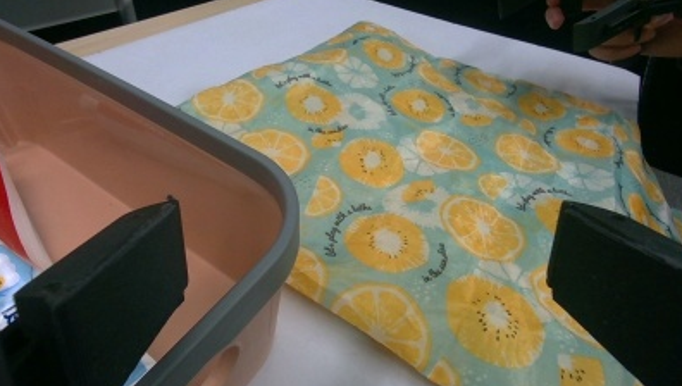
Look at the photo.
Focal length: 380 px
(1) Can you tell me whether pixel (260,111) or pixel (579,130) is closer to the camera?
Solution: pixel (260,111)
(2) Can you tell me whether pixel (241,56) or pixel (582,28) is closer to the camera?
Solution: pixel (582,28)
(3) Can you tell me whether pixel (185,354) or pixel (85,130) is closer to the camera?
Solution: pixel (185,354)
